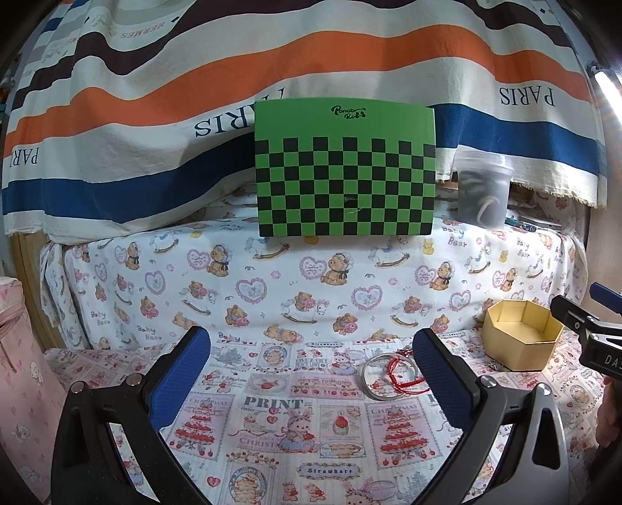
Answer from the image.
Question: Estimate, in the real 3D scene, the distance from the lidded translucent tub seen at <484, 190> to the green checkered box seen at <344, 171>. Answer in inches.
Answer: 8.1 inches

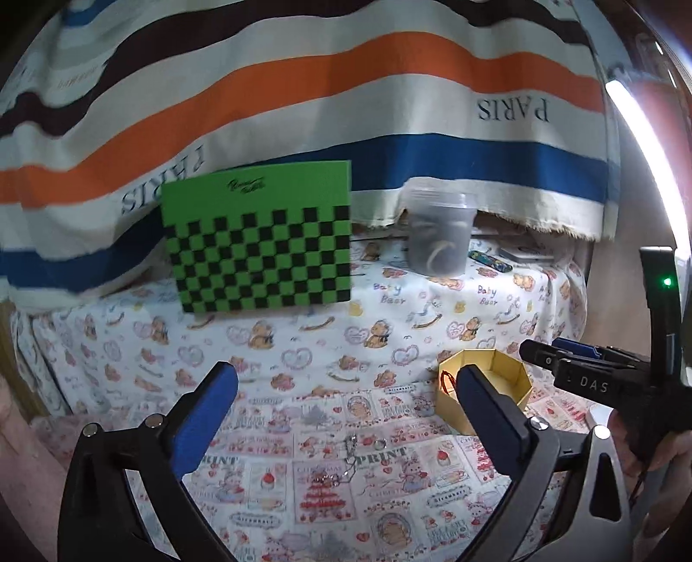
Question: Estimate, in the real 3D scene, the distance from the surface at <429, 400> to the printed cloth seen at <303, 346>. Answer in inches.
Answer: 6.8 inches

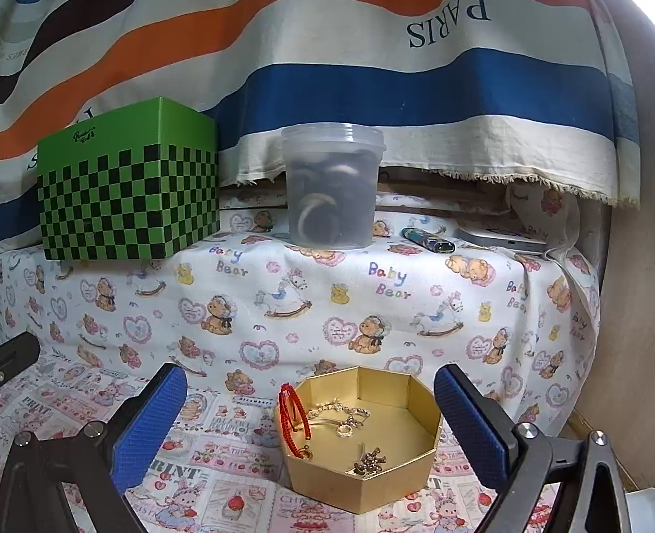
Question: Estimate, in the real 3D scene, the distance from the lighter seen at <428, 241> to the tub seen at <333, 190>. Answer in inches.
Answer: 3.8 inches

